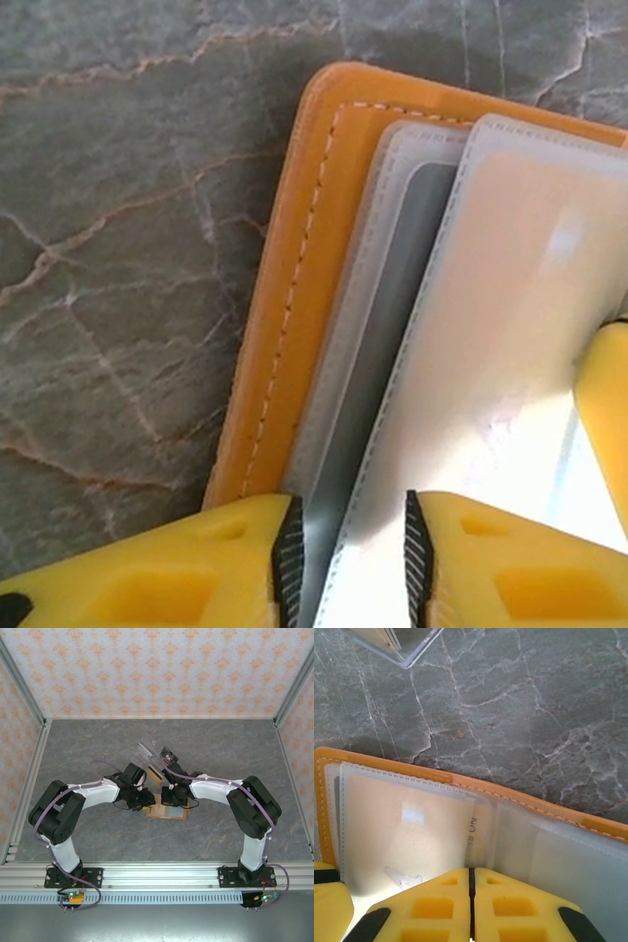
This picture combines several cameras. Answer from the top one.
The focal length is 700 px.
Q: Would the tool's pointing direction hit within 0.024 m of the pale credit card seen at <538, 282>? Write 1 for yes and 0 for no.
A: 0
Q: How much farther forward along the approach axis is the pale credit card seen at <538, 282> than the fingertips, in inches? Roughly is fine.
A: Roughly 1 in.
